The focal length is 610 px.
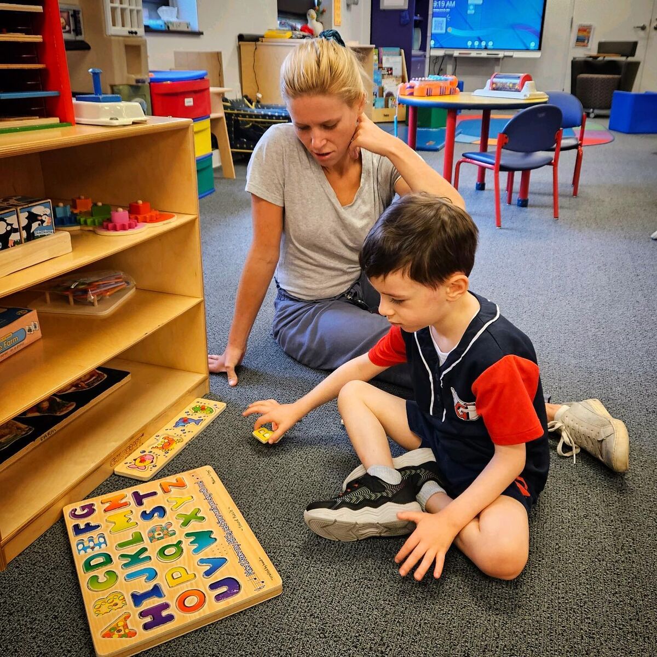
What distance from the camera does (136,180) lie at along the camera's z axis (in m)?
1.49

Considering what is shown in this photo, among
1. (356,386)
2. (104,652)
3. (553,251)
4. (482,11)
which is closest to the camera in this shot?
(104,652)

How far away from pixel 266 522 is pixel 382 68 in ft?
20.2

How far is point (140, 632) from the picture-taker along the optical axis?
3.01ft

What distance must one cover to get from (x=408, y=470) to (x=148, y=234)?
2.44ft

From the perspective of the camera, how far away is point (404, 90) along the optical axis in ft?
11.5

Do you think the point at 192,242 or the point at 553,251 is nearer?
the point at 192,242

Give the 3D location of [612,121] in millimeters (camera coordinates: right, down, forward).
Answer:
(3235, -2357, 6910)

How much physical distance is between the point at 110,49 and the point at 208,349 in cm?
166

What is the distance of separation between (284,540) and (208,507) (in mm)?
168

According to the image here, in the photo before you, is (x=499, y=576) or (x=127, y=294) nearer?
(x=499, y=576)

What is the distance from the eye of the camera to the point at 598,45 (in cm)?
848

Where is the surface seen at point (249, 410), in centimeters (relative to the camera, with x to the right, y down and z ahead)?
(-18, 19, 138)

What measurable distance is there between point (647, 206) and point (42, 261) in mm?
3573

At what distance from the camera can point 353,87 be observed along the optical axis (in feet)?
4.41

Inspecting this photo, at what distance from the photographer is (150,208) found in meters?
1.47

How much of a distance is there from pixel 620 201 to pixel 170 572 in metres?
3.65

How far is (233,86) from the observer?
462 centimetres

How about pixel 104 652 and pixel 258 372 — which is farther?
pixel 258 372

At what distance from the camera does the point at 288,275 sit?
175 cm

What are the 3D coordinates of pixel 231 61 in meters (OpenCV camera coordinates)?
(-0.73, -2.01, 4.57)

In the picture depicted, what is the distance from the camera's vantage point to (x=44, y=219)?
3.88ft

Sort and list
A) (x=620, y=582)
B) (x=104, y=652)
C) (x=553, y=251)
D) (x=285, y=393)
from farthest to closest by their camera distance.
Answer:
1. (x=553, y=251)
2. (x=285, y=393)
3. (x=620, y=582)
4. (x=104, y=652)
